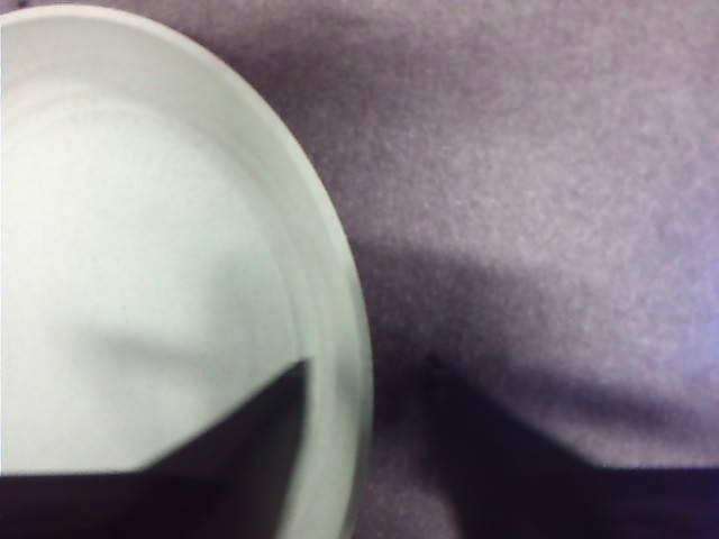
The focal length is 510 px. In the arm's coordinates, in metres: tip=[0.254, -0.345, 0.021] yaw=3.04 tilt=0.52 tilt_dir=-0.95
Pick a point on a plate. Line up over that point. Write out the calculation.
Plate: pixel (178, 264)
Spot straight below the gripper: (367, 373)
Gap right in the image ~ -0.060 m
Gap up in the image ~ 0.029 m
Image right, in the arm's axes = (cos(yaw), sin(yaw)) = (cos(3.04), sin(3.04)) = (-0.995, 0.101)
Image up, in the arm's axes = (-sin(yaw), cos(yaw)) = (-0.101, -0.995)
Move = gap right * image right + gap up * image up = -0.060 * (-0.995, 0.101) + 0.029 * (-0.101, -0.995) = (0.057, -0.035) m
Goal = tip + move = (0.254, -0.345) + (0.057, -0.035) = (0.311, -0.380) m
Length of the move = sqrt(0.057**2 + (-0.035)**2) = 0.067 m
Lined up already (within 0.02 m)? 0.067 >= 0.02, so no
